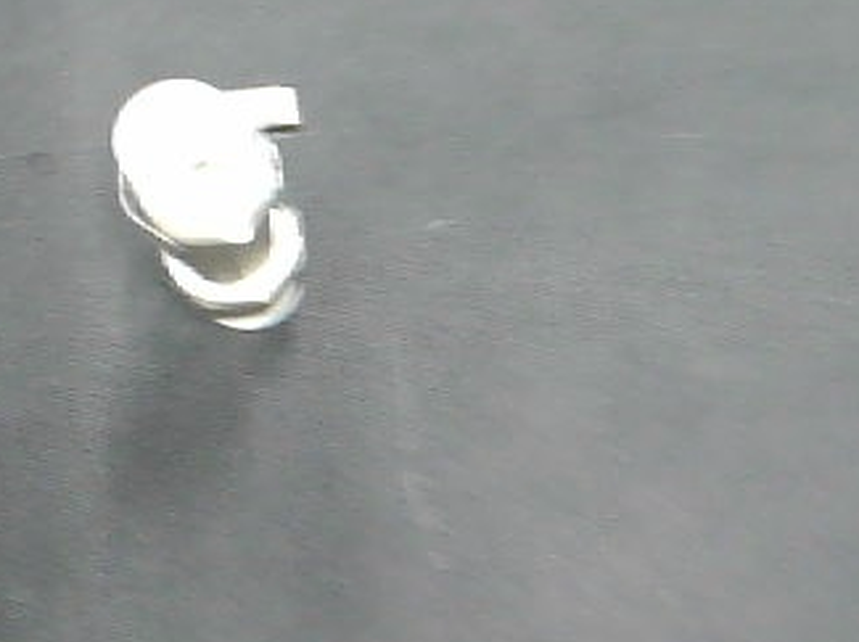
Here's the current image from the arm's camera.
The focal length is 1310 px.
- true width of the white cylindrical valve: 42 millimeters
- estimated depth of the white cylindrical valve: 326 millimeters
